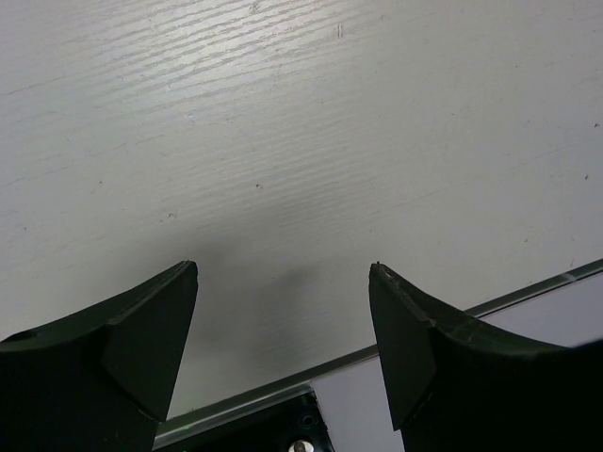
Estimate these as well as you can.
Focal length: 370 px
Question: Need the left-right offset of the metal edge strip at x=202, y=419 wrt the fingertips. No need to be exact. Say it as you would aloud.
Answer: Left two inches.

